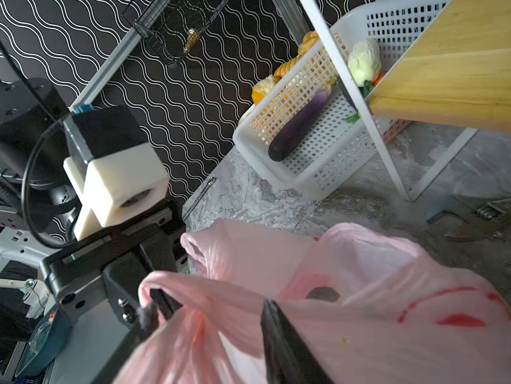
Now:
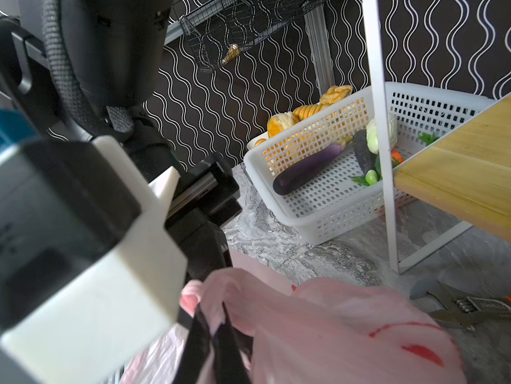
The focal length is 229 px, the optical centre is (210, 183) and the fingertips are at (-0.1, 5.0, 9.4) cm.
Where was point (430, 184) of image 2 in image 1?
[406, 98]
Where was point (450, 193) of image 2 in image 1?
[427, 101]
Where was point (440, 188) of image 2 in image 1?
[416, 100]
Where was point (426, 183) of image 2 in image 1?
[401, 99]
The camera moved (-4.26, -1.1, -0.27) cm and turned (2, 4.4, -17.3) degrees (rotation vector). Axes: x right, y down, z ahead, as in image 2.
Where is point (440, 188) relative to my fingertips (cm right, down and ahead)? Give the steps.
In image 1: (416, 100)
Lens distortion: small
Corrected for the turn = (416, 100) rotated by (-2, -4.4, 17.3) degrees = (398, 171)
Disparity in x = 398 - 440 = -42 px
Pixels from centre = 398 - 210 = 188 px
Depth = (focal length * move right - pixels from centre * move ahead) / disparity = (229 * (-4.26) - 188 * (-0.27)) / (-42) = (-975.54 - (-50.76)) / (-42) = -924.78 / (-42) = 22.0 cm
Right of the camera = (x - centre x) * depth / focal length = (440 - 210) * 22.0 / 229 = 22.1 cm
Down from the camera = (y - centre y) * depth / focal length = (188 - 183) * 22.0 / 229 = 0.5 cm
From the fingertips = (right, down, depth) - fingertips = (22.1, 0.5, 22.0) - (-0.1, 5.0, 9.4) = (22.2, -4.5, 12.6) cm
Between the fingers? no
